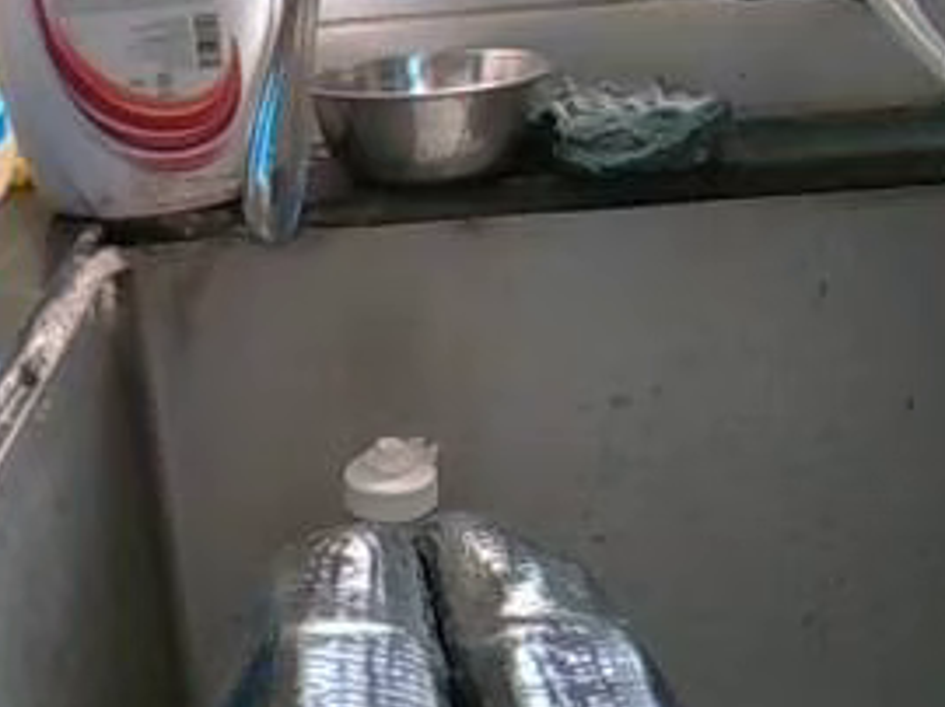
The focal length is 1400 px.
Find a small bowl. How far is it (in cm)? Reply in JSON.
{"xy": [442, 117], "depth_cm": 44.2}
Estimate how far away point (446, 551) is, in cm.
9.1
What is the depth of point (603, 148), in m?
0.440
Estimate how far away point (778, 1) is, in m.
0.453
